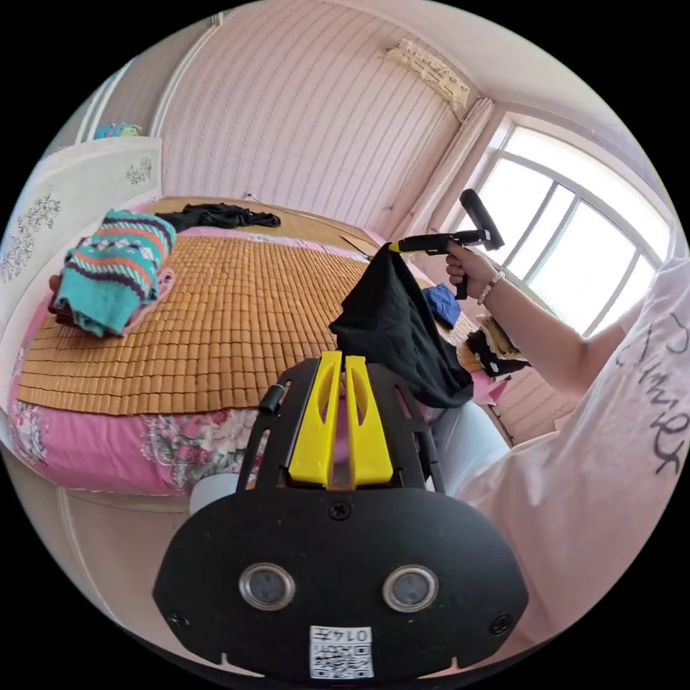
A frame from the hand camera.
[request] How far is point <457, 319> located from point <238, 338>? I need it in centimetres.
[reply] 127.7
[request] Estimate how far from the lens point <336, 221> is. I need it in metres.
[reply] 2.033
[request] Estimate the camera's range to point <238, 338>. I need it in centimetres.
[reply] 50.4
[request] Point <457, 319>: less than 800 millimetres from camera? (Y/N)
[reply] N
